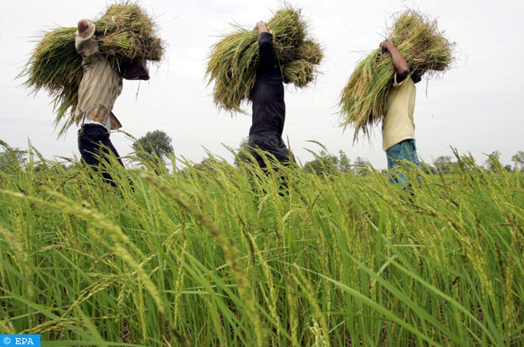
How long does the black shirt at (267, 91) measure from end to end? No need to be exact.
81 centimeters.
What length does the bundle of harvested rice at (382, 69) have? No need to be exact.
128 centimeters.
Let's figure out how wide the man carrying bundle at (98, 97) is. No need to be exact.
54 centimeters.
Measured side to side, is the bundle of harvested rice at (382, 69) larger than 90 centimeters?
No.
